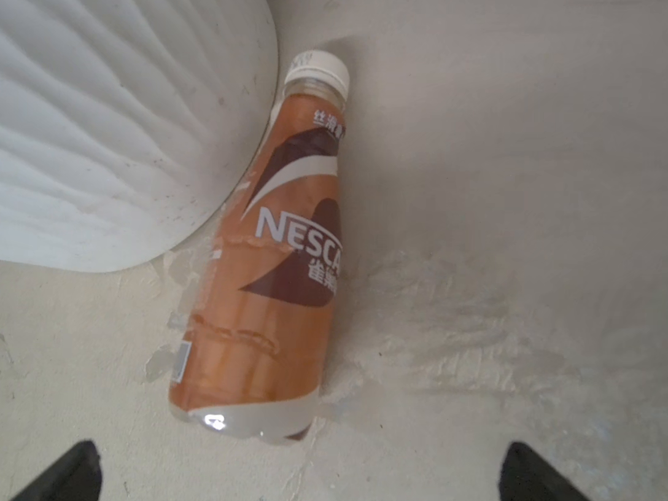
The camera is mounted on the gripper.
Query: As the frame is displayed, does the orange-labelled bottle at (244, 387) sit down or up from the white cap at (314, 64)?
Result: down
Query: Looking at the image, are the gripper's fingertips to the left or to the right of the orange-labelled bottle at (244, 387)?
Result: right
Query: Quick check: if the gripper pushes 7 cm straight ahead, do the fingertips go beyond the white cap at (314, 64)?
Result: No
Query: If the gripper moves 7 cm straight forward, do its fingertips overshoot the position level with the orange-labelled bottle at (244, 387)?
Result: Yes
